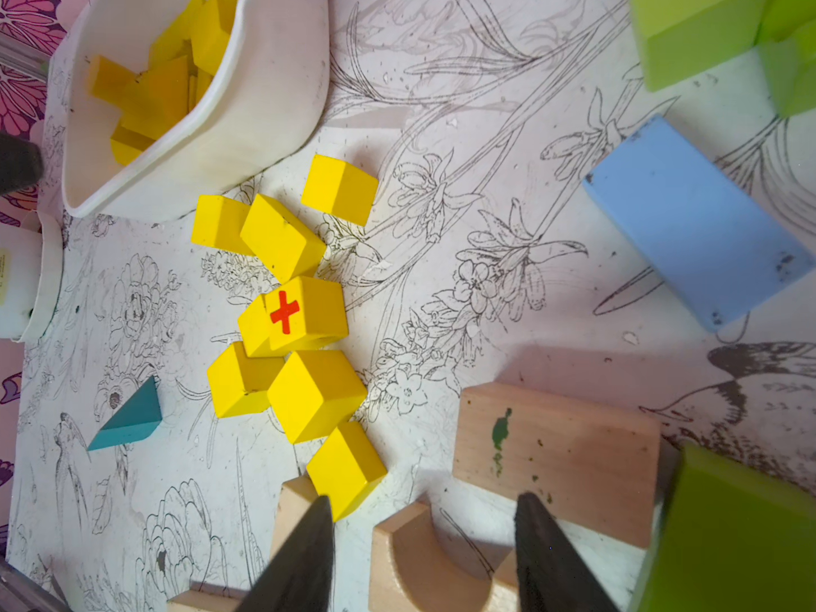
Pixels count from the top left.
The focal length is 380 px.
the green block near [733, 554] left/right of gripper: right
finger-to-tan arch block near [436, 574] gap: 75 millimetres
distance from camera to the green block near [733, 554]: 90 millimetres
